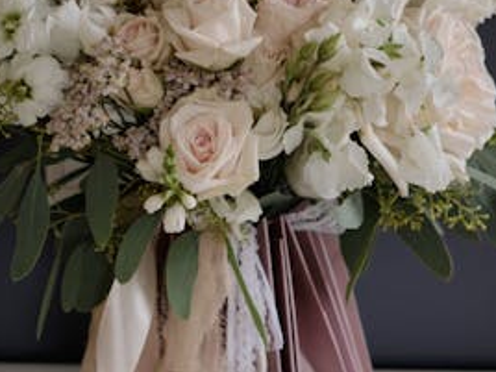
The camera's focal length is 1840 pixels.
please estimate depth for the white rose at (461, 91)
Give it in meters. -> Around 1.043 m.
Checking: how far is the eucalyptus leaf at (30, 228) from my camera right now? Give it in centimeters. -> The eucalyptus leaf at (30, 228) sits about 105.0 cm away.
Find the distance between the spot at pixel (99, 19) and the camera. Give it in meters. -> Depth: 1.030 m.
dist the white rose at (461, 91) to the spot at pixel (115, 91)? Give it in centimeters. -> I get 19.6 cm.
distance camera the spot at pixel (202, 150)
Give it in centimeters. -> Looks like 100.2 cm.
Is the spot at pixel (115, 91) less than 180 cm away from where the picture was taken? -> yes
